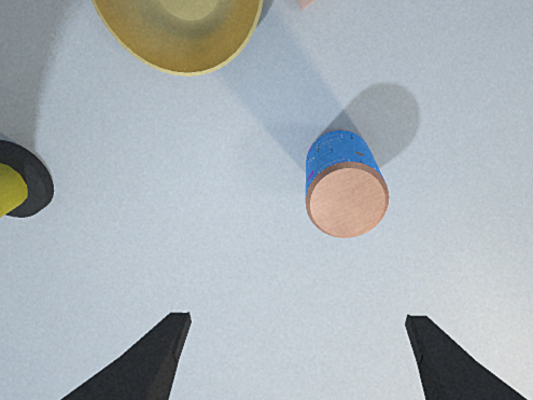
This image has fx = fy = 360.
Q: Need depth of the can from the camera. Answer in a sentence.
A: The can sits about 311 mm away.
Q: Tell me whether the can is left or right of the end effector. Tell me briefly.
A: From what I can see, right.
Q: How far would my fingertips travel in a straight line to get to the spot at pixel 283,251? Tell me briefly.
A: About 323 mm straight-line.
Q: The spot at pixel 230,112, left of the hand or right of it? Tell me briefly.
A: Should be left.
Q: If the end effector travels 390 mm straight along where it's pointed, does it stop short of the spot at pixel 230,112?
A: No
